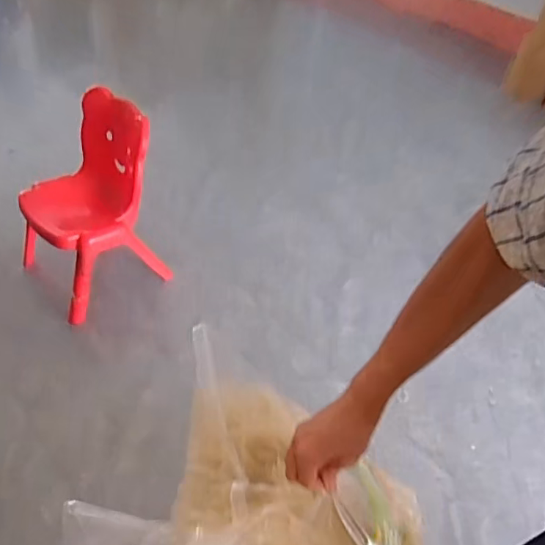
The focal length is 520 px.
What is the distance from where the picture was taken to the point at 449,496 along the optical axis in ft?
3.97

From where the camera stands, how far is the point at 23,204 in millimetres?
1517

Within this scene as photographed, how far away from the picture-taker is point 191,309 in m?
1.64

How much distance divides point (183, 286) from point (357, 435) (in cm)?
119.6

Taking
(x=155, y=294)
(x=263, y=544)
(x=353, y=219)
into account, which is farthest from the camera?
(x=353, y=219)

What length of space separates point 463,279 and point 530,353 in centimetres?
124.3

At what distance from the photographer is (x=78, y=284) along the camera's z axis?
1478 mm

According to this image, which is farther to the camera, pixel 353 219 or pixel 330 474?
pixel 353 219

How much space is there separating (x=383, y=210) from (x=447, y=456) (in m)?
1.16

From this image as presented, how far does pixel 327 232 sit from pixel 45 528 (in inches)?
56.14

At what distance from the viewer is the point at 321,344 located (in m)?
1.51

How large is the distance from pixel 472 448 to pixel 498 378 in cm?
24.5

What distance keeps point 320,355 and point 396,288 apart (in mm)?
383

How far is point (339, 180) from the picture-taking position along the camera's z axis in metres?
2.22

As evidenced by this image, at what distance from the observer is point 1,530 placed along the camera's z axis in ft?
3.35

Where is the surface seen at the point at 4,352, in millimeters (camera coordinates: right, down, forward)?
(-771, 232, 1407)

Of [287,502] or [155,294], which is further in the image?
[155,294]

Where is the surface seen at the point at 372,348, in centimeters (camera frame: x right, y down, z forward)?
(27.8, 22.7, 147.6)

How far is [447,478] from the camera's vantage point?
1.25m

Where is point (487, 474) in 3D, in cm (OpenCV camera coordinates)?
(53.5, 51.4, 127.2)

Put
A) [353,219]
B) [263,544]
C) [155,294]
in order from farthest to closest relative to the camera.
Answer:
[353,219], [155,294], [263,544]

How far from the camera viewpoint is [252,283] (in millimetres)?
1774
